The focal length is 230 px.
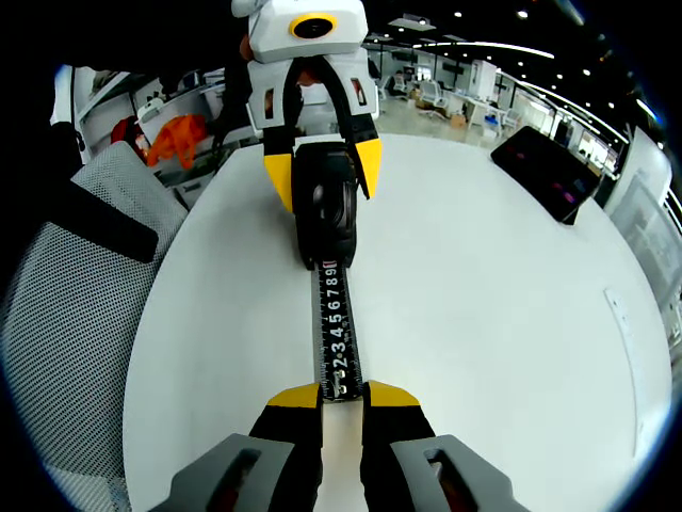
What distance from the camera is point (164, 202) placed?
22.8 cm

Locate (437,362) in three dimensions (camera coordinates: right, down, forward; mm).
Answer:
(64, 62, 137)

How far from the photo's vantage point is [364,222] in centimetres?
22.7

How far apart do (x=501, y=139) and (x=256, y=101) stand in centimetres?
450.0

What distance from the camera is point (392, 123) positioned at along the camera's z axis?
2739mm

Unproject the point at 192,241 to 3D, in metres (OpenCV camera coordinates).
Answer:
(-0.177, -0.035, 0.220)

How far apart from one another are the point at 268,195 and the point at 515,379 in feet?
1.070

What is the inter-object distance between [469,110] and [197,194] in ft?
14.425

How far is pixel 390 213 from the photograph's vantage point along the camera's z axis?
235mm

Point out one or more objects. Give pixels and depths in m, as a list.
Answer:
- numbered blade (336, 325): 0.139 m

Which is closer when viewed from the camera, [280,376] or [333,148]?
[280,376]

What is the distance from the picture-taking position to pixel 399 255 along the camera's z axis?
19.8 cm

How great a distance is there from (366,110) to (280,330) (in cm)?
17.9

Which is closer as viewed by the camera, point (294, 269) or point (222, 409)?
point (222, 409)

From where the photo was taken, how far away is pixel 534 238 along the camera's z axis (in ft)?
0.701

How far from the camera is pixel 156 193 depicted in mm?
213

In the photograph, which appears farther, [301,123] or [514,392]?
[301,123]

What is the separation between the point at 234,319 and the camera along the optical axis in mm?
159
